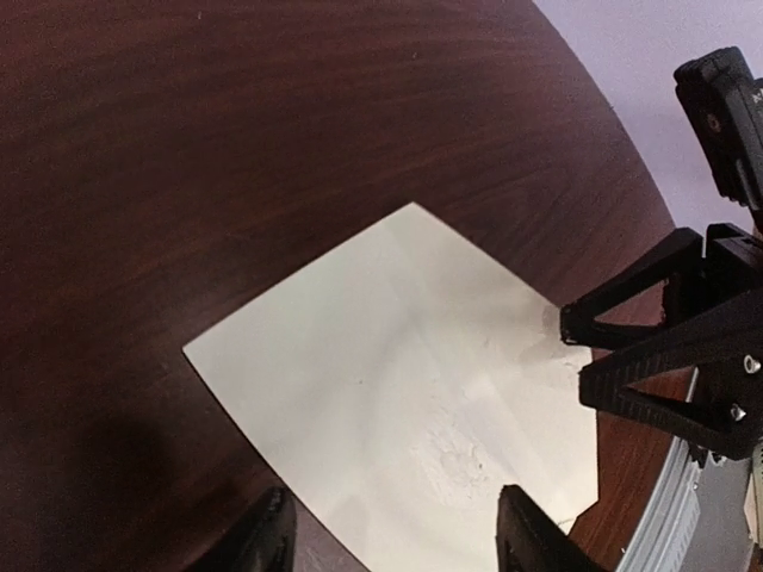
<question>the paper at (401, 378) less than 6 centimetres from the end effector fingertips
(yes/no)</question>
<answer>no</answer>
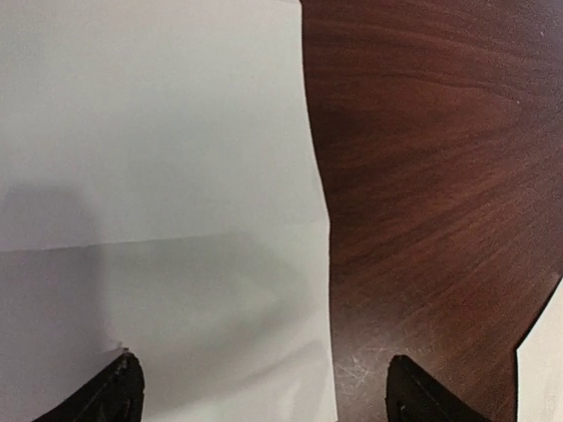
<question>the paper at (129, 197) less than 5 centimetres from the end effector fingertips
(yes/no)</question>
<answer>no</answer>
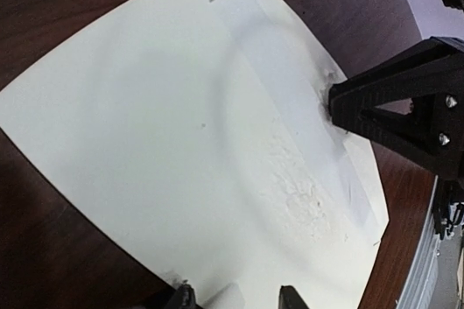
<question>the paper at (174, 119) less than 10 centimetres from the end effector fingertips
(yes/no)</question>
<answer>yes</answer>
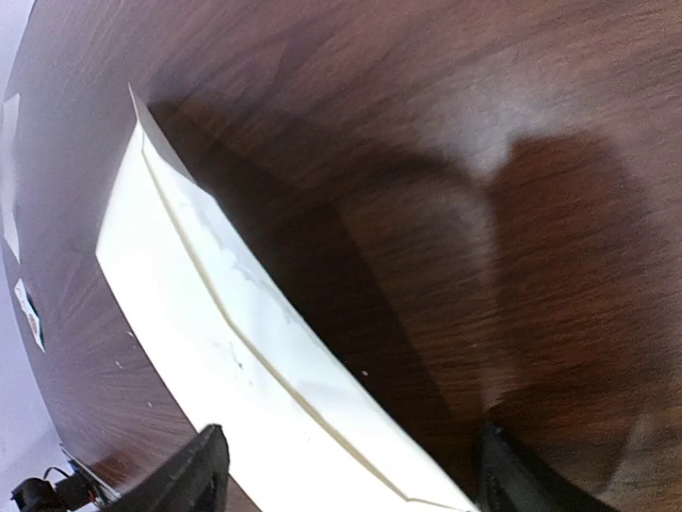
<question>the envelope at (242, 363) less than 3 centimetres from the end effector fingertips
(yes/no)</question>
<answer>no</answer>
